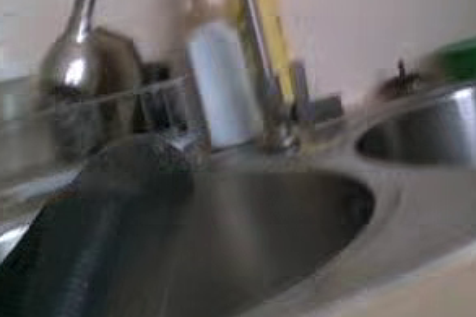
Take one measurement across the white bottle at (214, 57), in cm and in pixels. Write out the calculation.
True size ≈ 5.5 cm
Edge pixels: (190, 64), (242, 51)
Size in pixels = √((242 - 190)² + (64 - 51)²) = 54 px
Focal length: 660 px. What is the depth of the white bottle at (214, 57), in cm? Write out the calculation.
Depth = focal length · true size / size in pixels = 660 · 5.5 / 54 = 67.2 cm
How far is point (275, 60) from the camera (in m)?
0.695
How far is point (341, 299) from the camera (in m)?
0.265
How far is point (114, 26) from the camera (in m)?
0.692
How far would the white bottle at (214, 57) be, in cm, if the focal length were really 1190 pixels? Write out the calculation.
Depth = focal length · true size / size in pixels = 1190 · 5.5 / 54 = 121.2 cm
